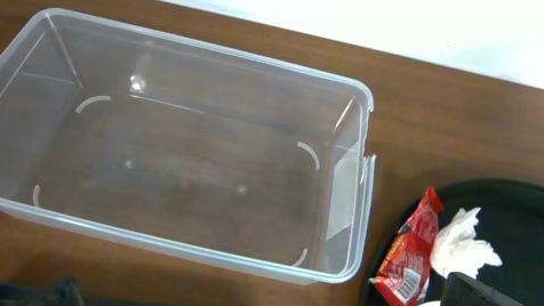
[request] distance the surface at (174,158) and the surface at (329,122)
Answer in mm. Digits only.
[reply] 169
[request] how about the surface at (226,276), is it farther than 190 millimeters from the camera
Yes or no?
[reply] yes
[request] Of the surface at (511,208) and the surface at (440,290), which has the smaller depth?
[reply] surface at (440,290)
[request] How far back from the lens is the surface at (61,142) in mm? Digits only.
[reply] 380
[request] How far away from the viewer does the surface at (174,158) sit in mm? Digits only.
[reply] 390
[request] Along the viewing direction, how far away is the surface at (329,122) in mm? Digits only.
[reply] 400
